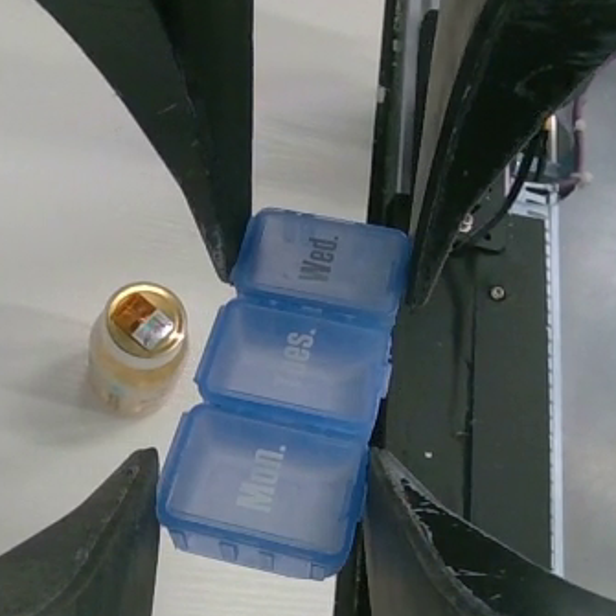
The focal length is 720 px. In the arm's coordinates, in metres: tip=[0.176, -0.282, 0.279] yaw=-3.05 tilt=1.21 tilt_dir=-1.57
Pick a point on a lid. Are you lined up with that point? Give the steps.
Lid: at (315, 370)
Where the gripper would land if lowered vertically: (264, 467)
Gap right in the image ≈ 0.011 m
Gap up in the image ≈ 0.023 m
Image right, in the arm's axes = (cos(yaw), sin(yaw)) = (cos(-3.05), sin(-3.05)) = (-0.996, -0.091)
Image up, in the arm's axes = (-sin(yaw), cos(yaw)) = (0.091, -0.996)
Move = gap right × image right + gap up × image up = 0.011 × (-0.996, -0.091) + 0.023 × (0.091, -0.996) = (-0.009, -0.024) m
New position = tip + move = (0.176, -0.282) + (-0.009, -0.024) = (0.167, -0.306) m
Length of the move = √((-0.009)² + (-0.024)²) = 0.026 m
Lined up (within 0.02 m)? 0.026 ≥ 0.02, so no
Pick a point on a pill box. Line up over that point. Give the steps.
Pill box: at (258, 493)
Where the gripper would land if lowered vertically: (264, 467)
Gap right in the image ≈ -0.002 m
Gap up in the image ≈ -0.006 m
Image right, in the arm's axes = (cos(yaw), sin(yaw)) = (cos(-3.05), sin(-3.05)) = (-0.996, -0.091)
Image up, in the arm's axes = (-sin(yaw), cos(yaw)) = (0.091, -0.996)
Move = gap right × image right + gap up × image up = -0.002 × (-0.996, -0.091) + (-0.006) × (0.091, -0.996) = (0.001, 0.006) m
New position = tip + move = (0.176, -0.282) + (0.001, 0.006) = (0.177, -0.276) m
Length of the move = √(0.001² + 0.006²) = 0.006 m
Lined up before moving (within 0.02 m)? 0.006 < 0.02, so yes
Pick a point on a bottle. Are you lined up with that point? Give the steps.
Bottle: at (140, 330)
Where the gripper would land if lowered vertically: (264, 467)
Gap right in the image ≈ -0.021 m
Gap up in the image ≈ 0.099 m
Image right, in the arm's axes = (cos(yaw), sin(yaw)) = (cos(-3.05), sin(-3.05)) = (-0.996, -0.091)
Image up, in the arm's axes = (-sin(yaw), cos(yaw)) = (0.091, -0.996)
Move = gap right × image right + gap up × image up = -0.021 × (-0.996, -0.091) + 0.099 × (0.091, -0.996) = (0.030, -0.097) m
New position = tip + move = (0.176, -0.282) + (0.030, -0.097) = (0.206, -0.379) m
Length of the move = √(0.030² + (-0.097)²) = 0.102 m
Lined up (within 0.02 m)? 0.102 ≥ 0.02, so no
